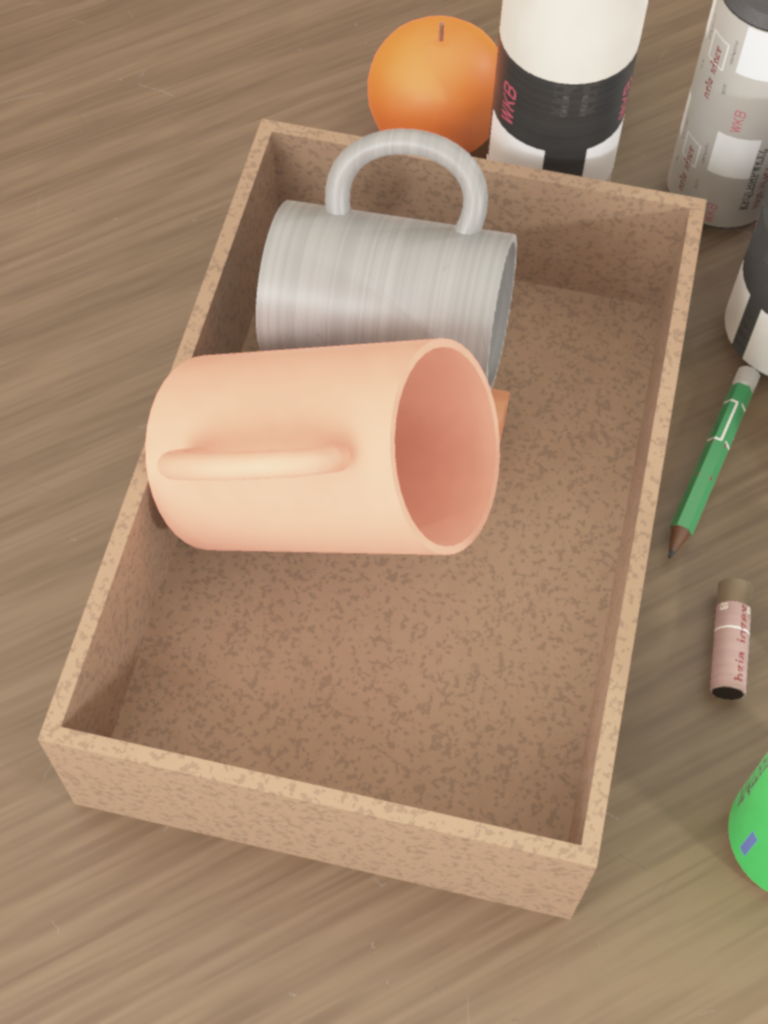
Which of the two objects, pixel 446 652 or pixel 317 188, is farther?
pixel 317 188

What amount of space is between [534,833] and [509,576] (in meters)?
0.112

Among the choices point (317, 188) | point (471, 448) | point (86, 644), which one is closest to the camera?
point (86, 644)

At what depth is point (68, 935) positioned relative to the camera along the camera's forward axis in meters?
0.567

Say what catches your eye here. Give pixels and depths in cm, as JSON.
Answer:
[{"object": "mug", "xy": [339, 456], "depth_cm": 51.4}]

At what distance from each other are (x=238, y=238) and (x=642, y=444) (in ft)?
0.639

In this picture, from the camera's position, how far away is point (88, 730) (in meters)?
0.566

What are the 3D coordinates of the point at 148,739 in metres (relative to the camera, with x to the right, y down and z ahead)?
(-0.095, 0.092, 0.602)

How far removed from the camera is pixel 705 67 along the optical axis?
66.1cm

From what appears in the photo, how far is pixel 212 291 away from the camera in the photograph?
62.0cm

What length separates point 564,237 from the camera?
679 mm

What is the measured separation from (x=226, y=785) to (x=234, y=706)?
0.291ft

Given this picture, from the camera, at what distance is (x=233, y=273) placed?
2.118ft

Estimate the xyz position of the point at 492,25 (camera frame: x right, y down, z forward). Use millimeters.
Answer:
(58, -261, 798)

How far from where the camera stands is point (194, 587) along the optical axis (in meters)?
0.635

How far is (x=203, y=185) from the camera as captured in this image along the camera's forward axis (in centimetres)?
74.4

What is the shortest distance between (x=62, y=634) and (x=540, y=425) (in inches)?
9.08

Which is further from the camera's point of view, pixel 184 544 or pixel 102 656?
pixel 184 544
